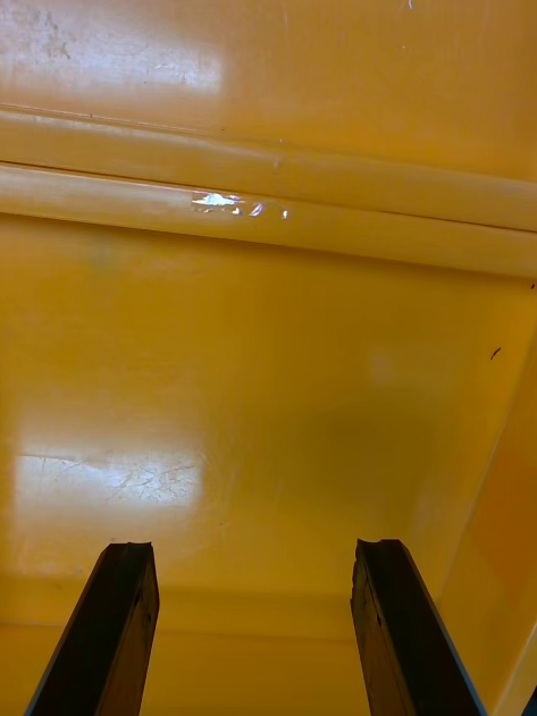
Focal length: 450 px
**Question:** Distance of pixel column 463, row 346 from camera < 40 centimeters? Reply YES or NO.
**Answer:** YES

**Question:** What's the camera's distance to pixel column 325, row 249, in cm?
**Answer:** 14.9 centimeters

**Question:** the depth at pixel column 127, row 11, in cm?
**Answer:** 17.2 centimeters

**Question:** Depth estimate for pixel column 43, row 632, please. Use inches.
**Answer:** 11.4 inches

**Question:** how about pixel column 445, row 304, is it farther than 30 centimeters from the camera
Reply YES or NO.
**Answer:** NO

